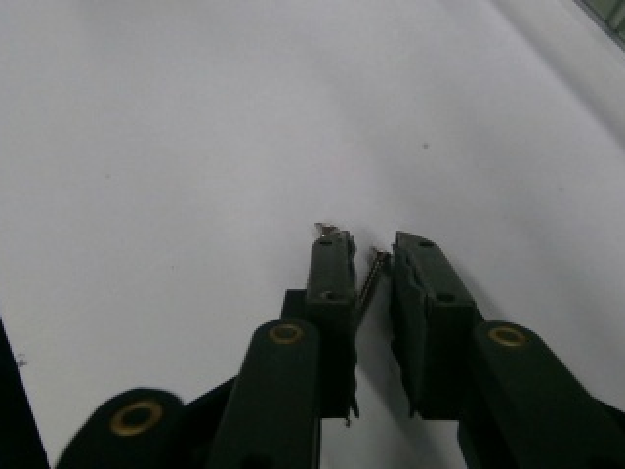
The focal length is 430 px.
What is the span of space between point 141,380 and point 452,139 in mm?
108

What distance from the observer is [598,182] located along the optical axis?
0.360 feet

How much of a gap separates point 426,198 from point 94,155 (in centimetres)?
10.4

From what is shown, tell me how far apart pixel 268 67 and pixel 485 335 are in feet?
0.354

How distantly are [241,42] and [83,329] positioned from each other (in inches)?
3.98

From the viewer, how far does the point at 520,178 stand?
0.372 ft

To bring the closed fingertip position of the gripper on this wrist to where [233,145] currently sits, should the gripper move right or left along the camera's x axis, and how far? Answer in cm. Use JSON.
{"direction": "left", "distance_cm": 3.7}

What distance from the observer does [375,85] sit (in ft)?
0.421

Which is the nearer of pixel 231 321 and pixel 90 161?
pixel 231 321

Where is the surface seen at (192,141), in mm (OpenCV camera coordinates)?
(-37, -29, 133)

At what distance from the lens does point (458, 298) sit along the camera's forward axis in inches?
2.66

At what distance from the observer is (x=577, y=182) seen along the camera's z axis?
111 mm

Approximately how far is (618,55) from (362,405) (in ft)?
0.400

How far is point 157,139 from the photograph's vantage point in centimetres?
13.5

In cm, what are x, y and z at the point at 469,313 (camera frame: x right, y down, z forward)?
(2.5, 1.2, 6.6)

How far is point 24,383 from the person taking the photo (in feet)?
0.395

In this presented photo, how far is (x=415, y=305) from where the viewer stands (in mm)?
74

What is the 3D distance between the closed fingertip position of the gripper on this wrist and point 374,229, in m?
0.010

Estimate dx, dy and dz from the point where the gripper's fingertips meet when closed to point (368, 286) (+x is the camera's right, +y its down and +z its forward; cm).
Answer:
(0.1, 0.6, -0.6)

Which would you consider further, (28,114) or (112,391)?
(28,114)

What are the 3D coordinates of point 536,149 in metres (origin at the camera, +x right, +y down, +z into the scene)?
(0.062, -0.024, 0.115)

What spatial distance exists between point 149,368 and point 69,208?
5.7 cm

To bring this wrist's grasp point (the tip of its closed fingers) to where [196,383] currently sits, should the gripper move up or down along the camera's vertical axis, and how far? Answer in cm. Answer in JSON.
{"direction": "down", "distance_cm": 3.3}

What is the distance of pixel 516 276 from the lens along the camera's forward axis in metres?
0.107
